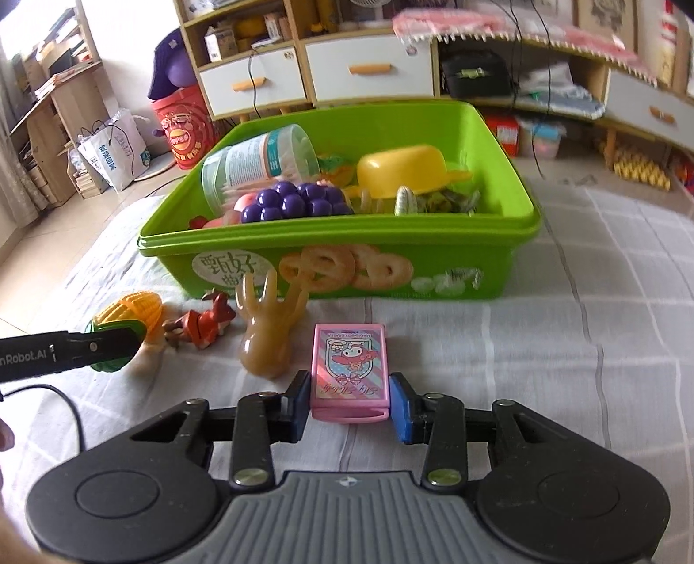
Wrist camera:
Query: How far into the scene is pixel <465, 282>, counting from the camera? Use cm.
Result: 17.8cm
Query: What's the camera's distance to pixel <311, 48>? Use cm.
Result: 77.9cm
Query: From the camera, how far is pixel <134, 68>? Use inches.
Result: 42.6in
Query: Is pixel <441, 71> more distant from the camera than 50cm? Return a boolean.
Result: true
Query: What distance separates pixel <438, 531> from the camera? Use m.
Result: 0.040m
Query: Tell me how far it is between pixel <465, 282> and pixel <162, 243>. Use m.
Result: 0.182m
